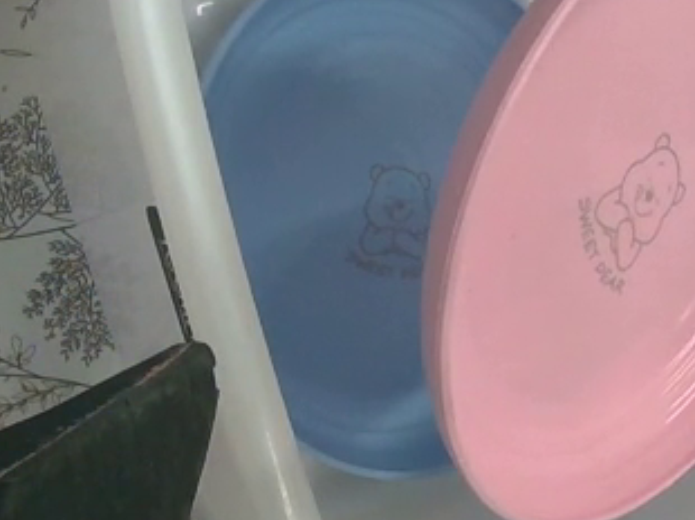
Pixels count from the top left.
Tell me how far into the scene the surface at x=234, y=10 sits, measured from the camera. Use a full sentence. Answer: The estimated depth of the surface at x=234, y=10 from the camera is 0.314m.
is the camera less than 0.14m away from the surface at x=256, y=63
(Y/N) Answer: N
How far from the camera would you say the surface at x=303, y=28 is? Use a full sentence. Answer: The photo places the surface at x=303, y=28 at a depth of 0.316m.
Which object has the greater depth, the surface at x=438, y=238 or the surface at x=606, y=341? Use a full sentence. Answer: Of the surface at x=438, y=238 and the surface at x=606, y=341, the camera is farther from the surface at x=606, y=341.
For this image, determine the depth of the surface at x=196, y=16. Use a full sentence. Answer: The distance between the camera and the surface at x=196, y=16 comes out to 0.307m.
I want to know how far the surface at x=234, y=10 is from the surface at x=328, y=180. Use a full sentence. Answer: Between the surface at x=234, y=10 and the surface at x=328, y=180, the distance is 0.068m.
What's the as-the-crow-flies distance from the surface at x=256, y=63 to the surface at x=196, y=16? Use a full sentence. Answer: Measured point to point, the surface at x=256, y=63 and the surface at x=196, y=16 are 0.025m apart.
